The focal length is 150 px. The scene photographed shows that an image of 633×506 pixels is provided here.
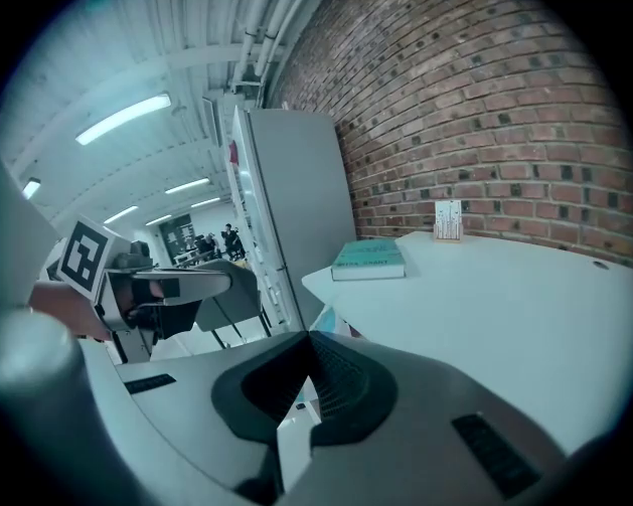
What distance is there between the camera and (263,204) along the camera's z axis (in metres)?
0.64

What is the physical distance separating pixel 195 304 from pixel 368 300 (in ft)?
0.89

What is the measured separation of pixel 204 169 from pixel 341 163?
12.884ft

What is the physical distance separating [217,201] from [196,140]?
248.9 centimetres

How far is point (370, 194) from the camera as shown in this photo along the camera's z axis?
0.81 metres

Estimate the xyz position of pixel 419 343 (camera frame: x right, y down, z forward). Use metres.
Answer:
(0.131, 0.115, 0.155)

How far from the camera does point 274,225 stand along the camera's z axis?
2.243 ft

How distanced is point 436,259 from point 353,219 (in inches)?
27.23

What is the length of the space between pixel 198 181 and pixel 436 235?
439.0 centimetres

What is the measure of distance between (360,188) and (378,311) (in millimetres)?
800

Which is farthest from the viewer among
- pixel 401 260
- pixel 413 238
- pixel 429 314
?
pixel 413 238

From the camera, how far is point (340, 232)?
0.86 metres

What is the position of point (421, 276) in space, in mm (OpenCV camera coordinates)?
(230, 50, 295)

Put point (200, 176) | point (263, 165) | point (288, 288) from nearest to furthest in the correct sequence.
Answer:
point (263, 165) → point (288, 288) → point (200, 176)

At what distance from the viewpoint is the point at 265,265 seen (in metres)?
1.01

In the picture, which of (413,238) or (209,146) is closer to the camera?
(413,238)

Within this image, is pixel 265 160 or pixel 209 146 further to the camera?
pixel 209 146

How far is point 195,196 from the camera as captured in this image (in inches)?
146.79

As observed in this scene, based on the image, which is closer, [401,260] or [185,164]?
[401,260]

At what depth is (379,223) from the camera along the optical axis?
2.693ft

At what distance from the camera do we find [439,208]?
434mm

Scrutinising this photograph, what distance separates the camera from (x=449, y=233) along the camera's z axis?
41.5 centimetres

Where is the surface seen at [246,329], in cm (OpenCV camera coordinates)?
(-72.7, 79.2, 138.8)
